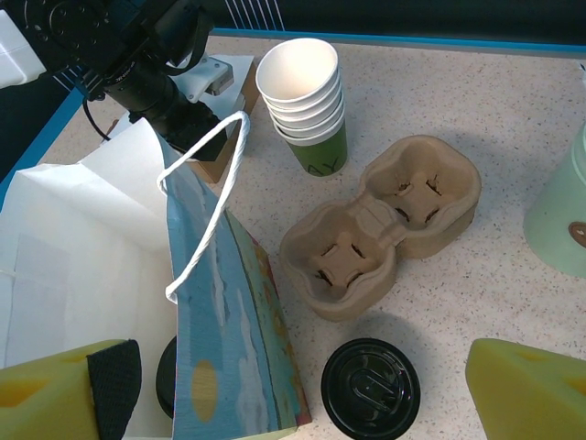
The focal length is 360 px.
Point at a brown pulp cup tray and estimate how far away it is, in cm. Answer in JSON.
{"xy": [385, 225], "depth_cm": 35.0}
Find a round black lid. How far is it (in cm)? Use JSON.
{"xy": [166, 378], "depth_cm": 30.9}
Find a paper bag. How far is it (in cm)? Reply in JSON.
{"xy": [221, 340], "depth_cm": 21.6}
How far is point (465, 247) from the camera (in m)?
0.415
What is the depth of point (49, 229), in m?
0.274
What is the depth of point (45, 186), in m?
0.269
